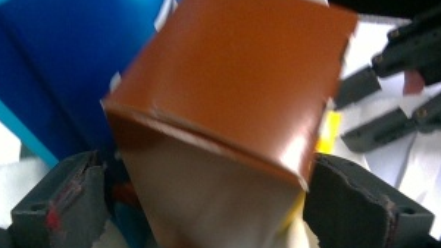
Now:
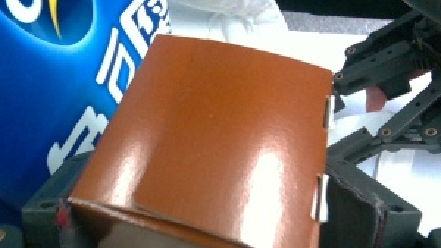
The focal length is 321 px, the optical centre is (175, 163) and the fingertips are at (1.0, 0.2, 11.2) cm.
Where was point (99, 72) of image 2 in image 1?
[156, 17]
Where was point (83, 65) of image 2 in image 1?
[146, 8]
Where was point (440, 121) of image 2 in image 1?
out of view
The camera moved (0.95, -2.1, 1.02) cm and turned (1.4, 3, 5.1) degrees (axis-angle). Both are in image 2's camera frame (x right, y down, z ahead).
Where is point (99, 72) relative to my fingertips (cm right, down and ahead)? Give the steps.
In image 1: (156, 17)
Lens distortion: small
Without the rotation = (156, 17) rotated by (-1.4, -3, -5.1) degrees = (127, 29)
Disparity in y = 29 - 72 = -43 px
Pixels from centre = 29 - 163 = -134 px
Depth = (focal length · move down - pixels from centre · move ahead) / disparity = (321 · (-2.1) - (-134) · 1.02) / (-43) = (-674.1 - (-136.68)) / (-43) = -537.42 / (-43) = 12.5 cm
Right of the camera = (x - centre x) · depth / focal length = (99 - 175) · 12.5 / 321 = -3.0 cm
Down from the camera = (y - centre y) · depth / focal length = (72 - 163) · 12.5 / 321 = -3.5 cm
From the fingertips = (right, down, depth) - fingertips = (-3.0, -3.5, 12.5) - (1.0, 0.2, 11.2) = (-4.0, -3.7, 1.3) cm
Between the fingers? no
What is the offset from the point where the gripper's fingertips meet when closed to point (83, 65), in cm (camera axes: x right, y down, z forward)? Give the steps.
In image 1: (146, 8)
Lens distortion: small
Without the rotation = (146, 8) rotated by (-1.4, -3, -5.1) degrees = (116, 20)
Disparity in y = 20 - 65 = -45 px
Pixels from centre = 20 - 163 = -143 px
Depth = (focal length · move down - pixels from centre · move ahead) / disparity = (321 · (-2.1) - (-143) · 1.02) / (-45) = (-674.1 - (-145.86)) / (-45) = -528.24 / (-45) = 11.7 cm
Right of the camera = (x - centre x) · depth / focal length = (83 - 175) · 11.7 / 321 = -3.4 cm
Down from the camera = (y - centre y) · depth / focal length = (65 - 163) · 11.7 / 321 = -3.6 cm
From the fingertips = (right, down, depth) - fingertips = (-3.4, -3.6, 11.7) - (1.0, 0.2, 11.2) = (-4.4, -3.8, 0.5) cm
Between the fingers? no
